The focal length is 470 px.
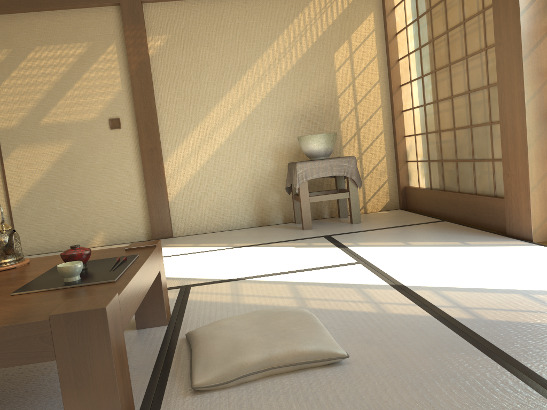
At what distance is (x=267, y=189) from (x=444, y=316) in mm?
3088

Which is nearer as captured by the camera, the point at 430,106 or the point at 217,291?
the point at 217,291

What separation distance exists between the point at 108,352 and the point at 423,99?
3.77m

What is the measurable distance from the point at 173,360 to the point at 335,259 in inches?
57.7

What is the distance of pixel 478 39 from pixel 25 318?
324 centimetres

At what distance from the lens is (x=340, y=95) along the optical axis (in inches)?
186

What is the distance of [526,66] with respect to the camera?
2.69 metres

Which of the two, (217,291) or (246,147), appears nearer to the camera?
(217,291)

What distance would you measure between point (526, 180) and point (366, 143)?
2.14 m

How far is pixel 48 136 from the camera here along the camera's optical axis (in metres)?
4.46

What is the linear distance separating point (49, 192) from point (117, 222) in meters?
0.68

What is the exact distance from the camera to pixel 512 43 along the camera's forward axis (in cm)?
275

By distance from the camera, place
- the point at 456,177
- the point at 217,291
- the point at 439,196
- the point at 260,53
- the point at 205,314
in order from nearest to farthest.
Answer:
the point at 205,314, the point at 217,291, the point at 456,177, the point at 439,196, the point at 260,53

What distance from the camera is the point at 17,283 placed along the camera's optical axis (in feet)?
5.05

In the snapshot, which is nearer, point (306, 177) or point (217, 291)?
point (217, 291)

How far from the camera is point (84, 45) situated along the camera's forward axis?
4.42 m

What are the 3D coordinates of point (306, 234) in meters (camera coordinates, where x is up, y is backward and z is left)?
(-0.24, -3.89, -0.27)

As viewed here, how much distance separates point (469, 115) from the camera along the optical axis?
3.49 meters

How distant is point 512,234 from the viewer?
2.98 m

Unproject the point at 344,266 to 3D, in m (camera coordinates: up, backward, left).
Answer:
(-0.35, -2.69, -0.40)

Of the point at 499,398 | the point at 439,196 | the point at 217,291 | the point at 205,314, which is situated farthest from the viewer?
the point at 439,196

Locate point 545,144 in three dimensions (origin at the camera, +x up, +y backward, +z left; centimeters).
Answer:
(35, -274, -157)

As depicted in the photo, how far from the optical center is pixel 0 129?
4.41m
